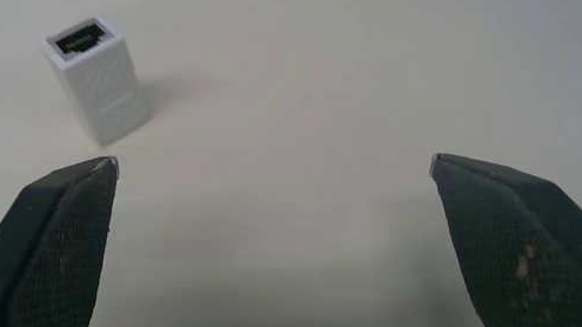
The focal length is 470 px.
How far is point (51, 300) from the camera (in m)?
0.067
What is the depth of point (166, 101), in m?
0.169
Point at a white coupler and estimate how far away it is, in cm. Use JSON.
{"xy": [99, 80], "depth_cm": 14.3}
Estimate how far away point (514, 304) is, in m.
0.071
